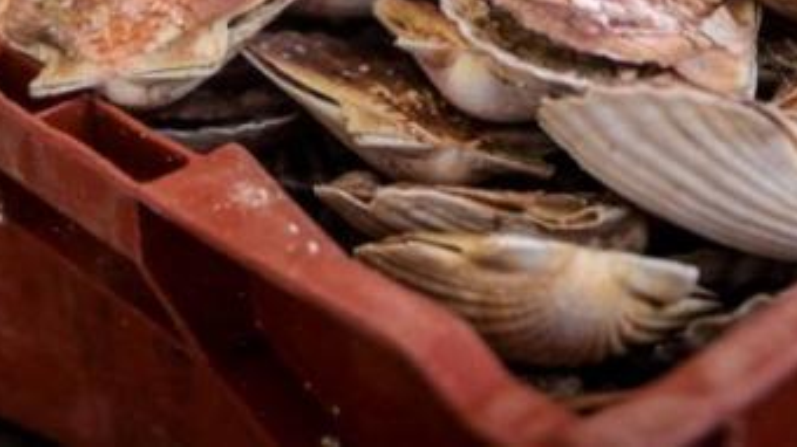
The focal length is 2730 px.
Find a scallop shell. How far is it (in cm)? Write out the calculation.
Location: (547, 293)
Endpoints: (355, 251), (716, 307)
Apparent size = √((716 − 355)² + (307 − 251)²) = 365 px
True size ≈ 11.2 cm
Depth = focal length × true size ÷ apparent size = 2730 × 11.2 ÷ 365 = 83.8 cm
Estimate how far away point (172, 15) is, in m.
0.930
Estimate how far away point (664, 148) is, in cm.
83.9
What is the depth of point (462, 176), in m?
0.901
